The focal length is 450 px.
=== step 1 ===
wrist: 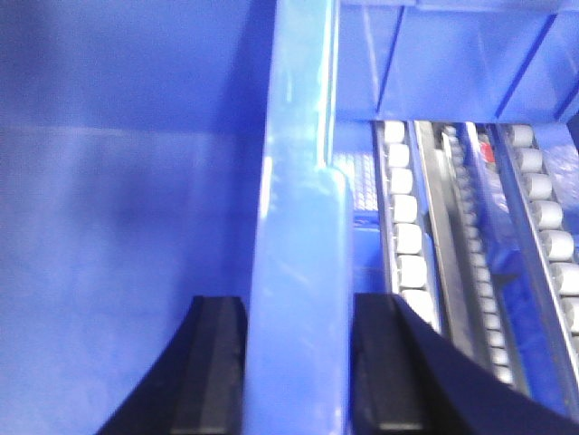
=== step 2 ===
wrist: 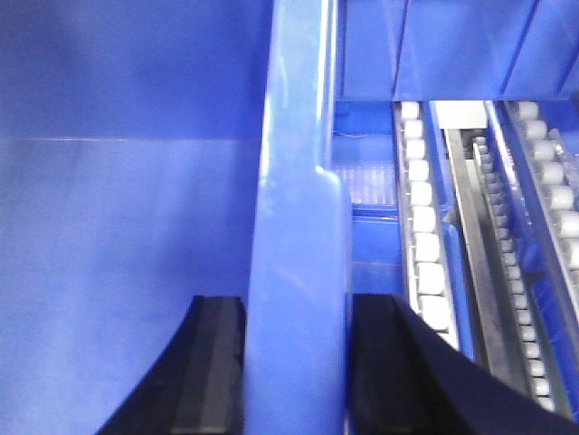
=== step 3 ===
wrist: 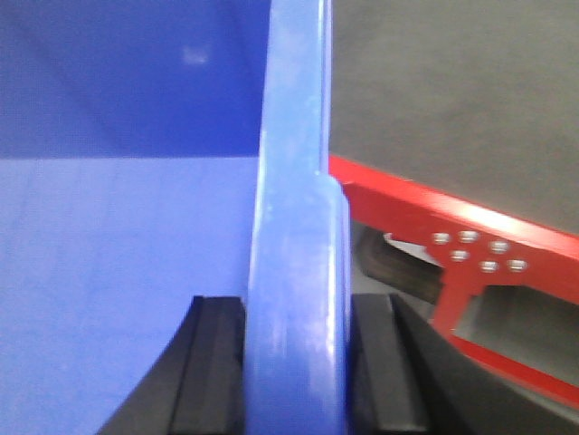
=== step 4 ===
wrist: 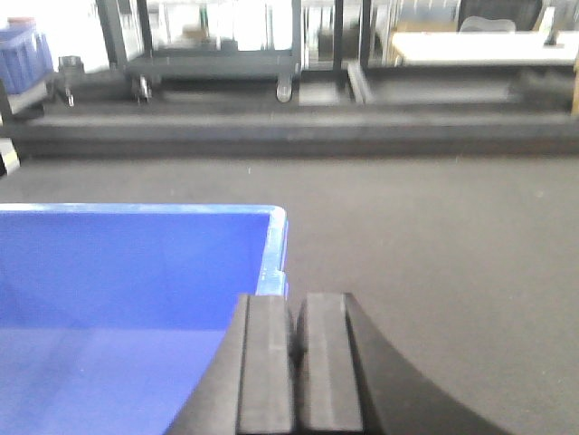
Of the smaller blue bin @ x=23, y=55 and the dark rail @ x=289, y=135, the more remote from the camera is the smaller blue bin.
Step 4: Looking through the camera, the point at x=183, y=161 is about 102.9 cm away.
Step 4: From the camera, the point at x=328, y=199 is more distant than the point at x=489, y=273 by 20.5 cm.
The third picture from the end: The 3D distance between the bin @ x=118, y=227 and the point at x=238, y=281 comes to 8.9 cm.
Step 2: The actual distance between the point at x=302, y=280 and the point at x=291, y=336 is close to 1.2 cm.
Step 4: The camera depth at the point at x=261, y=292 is 34.3 cm.
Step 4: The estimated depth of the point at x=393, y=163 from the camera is 100.1 cm.
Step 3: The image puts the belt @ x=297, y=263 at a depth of 9.9 cm.
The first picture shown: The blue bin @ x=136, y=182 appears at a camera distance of 29.2 cm.
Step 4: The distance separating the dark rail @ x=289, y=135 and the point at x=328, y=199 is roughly 22.9 cm.
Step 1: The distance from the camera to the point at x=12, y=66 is 24.3 cm.
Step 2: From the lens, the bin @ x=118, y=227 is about 29.6 cm away.
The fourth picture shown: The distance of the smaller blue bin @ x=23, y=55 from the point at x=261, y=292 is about 151.1 cm.
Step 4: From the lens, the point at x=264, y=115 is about 111.6 cm away.
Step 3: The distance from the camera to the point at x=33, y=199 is 31.6 cm.
